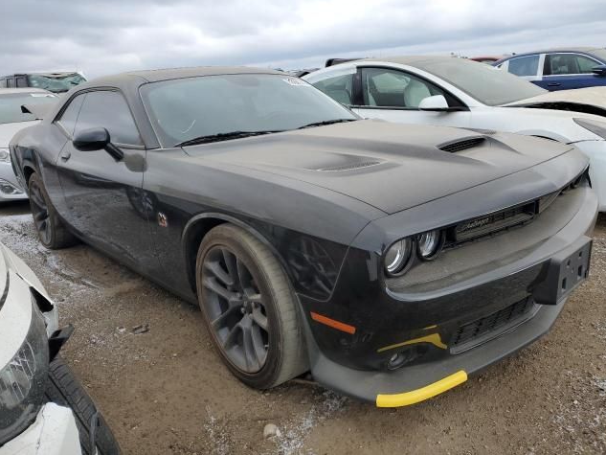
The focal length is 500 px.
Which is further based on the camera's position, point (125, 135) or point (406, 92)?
point (406, 92)

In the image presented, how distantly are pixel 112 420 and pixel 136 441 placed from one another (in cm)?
20

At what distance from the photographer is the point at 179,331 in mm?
2913

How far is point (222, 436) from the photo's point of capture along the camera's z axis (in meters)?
2.07

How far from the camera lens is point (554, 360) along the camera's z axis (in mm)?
2369

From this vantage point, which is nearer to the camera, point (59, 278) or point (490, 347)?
point (490, 347)

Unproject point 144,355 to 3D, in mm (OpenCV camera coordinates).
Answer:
(-854, 689, 2703)

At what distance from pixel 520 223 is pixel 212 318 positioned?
1481 mm

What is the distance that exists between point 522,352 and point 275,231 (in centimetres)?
142

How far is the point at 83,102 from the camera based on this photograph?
3716mm

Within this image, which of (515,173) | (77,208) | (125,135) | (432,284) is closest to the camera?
(432,284)

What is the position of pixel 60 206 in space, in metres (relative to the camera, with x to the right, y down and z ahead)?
(-1.87, -0.16, 3.88)

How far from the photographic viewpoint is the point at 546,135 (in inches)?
155

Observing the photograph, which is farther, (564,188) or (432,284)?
(564,188)

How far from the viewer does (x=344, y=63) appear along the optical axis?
560cm

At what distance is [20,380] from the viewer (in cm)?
125

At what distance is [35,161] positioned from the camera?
13.6ft

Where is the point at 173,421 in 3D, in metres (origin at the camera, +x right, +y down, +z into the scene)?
(-0.56, 0.84, 2.18)

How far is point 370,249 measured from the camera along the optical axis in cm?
165

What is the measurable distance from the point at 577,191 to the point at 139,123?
7.82 ft

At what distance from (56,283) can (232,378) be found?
2.03m

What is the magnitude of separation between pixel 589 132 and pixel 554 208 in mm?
1908

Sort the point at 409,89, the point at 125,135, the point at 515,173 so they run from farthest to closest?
1. the point at 409,89
2. the point at 125,135
3. the point at 515,173
